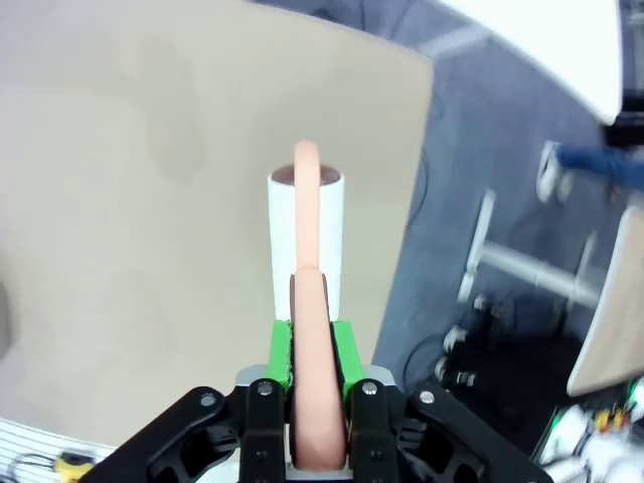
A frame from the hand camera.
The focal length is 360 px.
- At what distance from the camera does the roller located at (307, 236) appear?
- 18.8 cm
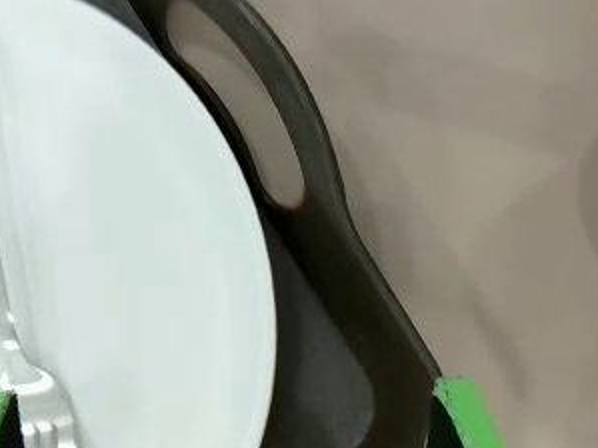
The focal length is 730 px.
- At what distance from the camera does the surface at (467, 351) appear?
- 25.4 cm
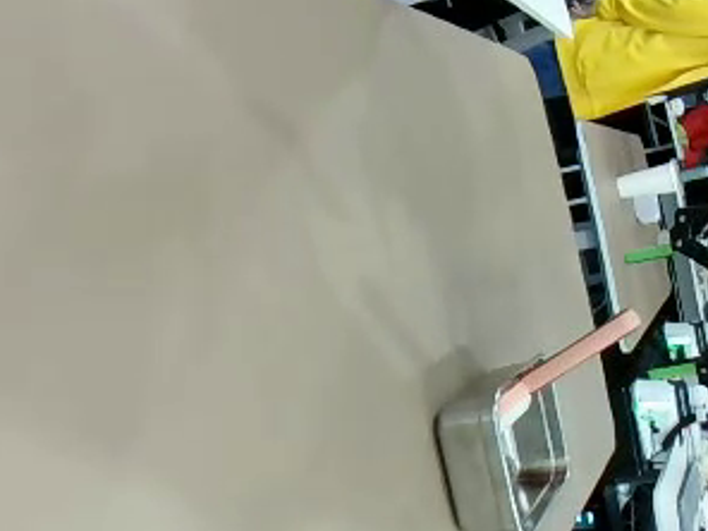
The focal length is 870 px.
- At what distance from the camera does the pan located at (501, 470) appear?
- 63.6 cm
